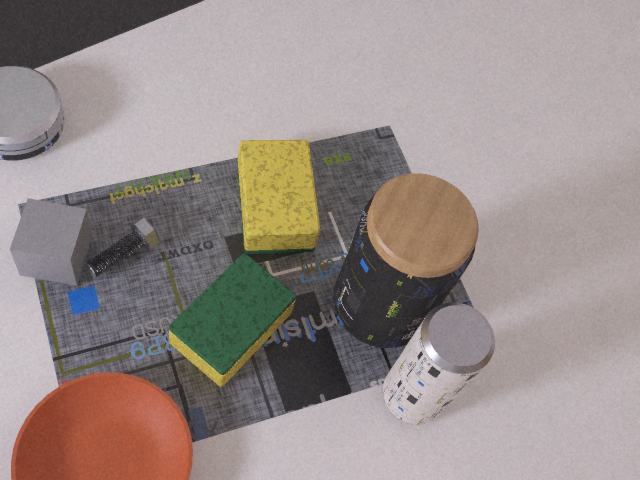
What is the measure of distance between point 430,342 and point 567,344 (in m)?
0.220

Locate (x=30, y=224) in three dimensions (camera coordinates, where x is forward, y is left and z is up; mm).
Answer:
(661, 230, 12)

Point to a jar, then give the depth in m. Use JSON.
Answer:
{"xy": [404, 258], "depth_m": 0.578}

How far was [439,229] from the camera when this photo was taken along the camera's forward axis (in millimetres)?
594

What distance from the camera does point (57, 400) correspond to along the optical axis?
0.627 metres

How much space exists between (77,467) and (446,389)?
28.0 centimetres

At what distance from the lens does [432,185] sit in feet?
2.004

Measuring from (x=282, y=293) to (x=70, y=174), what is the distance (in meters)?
0.227

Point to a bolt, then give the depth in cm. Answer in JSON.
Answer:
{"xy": [124, 247], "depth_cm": 69.5}

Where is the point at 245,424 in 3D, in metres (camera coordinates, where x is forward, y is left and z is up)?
(0.659, 0.059, -0.146)

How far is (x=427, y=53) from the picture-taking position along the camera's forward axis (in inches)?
34.33

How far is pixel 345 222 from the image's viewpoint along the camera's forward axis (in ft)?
2.493

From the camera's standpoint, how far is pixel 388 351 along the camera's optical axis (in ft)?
2.317

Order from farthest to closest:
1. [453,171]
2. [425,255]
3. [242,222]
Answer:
[453,171], [242,222], [425,255]

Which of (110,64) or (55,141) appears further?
(110,64)

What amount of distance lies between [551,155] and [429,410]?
0.324 metres

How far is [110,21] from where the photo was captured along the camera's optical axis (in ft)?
3.878

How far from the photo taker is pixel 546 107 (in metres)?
0.861

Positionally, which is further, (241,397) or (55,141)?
(55,141)
